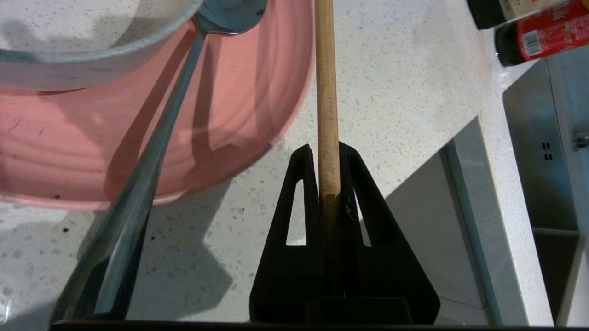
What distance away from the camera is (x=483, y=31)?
0.368 m

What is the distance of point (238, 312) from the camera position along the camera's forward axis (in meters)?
0.168

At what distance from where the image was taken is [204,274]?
160 millimetres

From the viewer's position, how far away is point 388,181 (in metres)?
0.254
